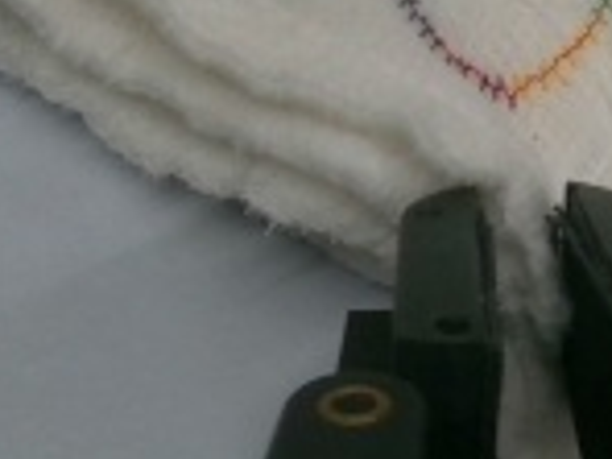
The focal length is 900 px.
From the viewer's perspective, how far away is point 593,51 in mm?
113

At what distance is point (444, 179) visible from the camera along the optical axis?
97 millimetres

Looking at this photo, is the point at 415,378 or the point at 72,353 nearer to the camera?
the point at 415,378

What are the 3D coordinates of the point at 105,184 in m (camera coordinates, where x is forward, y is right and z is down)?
(0.138, -0.029, -0.007)

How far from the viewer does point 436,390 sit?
72mm

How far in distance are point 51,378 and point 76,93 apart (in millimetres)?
42

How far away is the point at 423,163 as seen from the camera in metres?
0.098

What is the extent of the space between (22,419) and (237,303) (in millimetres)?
34

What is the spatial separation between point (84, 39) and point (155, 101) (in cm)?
1.1

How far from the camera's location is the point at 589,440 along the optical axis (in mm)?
82

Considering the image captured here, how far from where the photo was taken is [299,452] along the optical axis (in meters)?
0.064

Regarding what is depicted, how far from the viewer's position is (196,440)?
13.1 centimetres

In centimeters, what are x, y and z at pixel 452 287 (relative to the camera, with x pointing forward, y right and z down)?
(7.8, 1.3, 0.5)

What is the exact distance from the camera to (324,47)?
10.4 centimetres

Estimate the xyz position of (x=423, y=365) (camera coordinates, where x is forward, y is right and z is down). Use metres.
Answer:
(0.072, 0.010, 0.011)

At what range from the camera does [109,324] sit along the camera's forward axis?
13.8 centimetres

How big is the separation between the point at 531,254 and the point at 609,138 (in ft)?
0.084

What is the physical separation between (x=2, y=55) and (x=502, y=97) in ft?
0.236

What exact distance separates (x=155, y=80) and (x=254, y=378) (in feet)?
0.160
